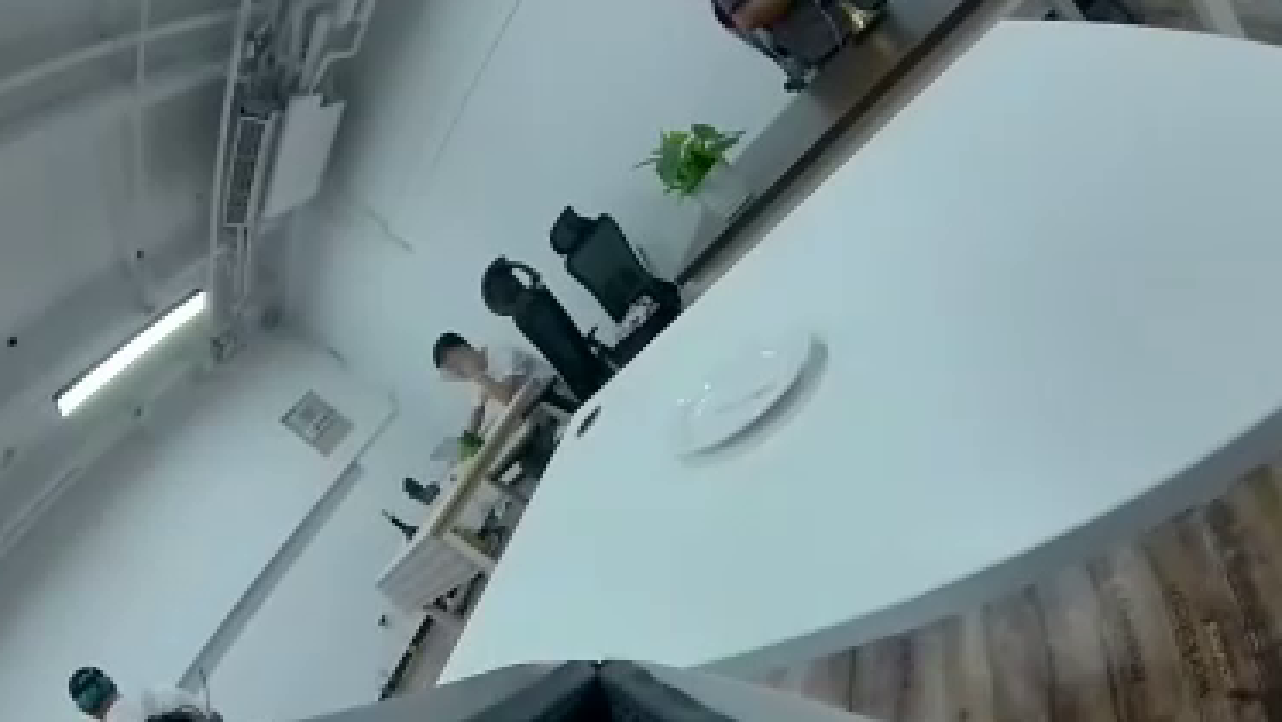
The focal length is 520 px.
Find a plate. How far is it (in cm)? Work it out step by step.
Location: (750, 379)
Opposite edges: (675, 442), (813, 338)
Span in the image = √((813 − 675)² + (442 − 338)²) = 173 px
Actual span ≈ 14.9 cm
Depth = focal length × actual span / span in the image = 520 × 14.9 / 173 = 44.8 cm
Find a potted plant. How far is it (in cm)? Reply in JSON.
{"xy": [689, 166], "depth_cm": 99.3}
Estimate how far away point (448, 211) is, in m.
3.680
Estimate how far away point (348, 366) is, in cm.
526.2
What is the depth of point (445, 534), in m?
2.037
